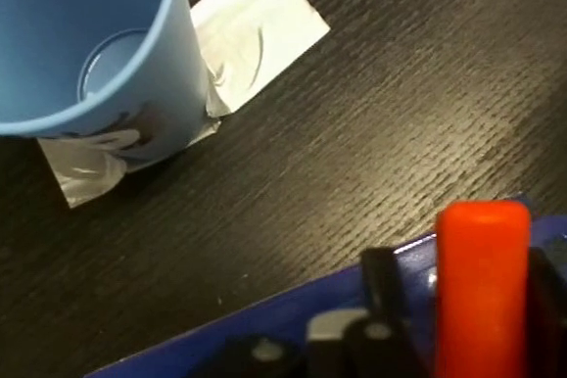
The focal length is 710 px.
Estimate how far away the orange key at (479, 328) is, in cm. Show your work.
True size ≈ 1.9 cm
Endpoints: (436, 328), (524, 330)
Apparent size = √((524 - 436)² + (330 - 328)²) = 88 px
Distance from the camera = focal length × true size / apparent size = 710 × 1.9 / 88 = 15.3 cm
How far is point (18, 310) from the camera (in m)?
0.33
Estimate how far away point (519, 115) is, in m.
0.33
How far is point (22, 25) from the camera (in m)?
0.27
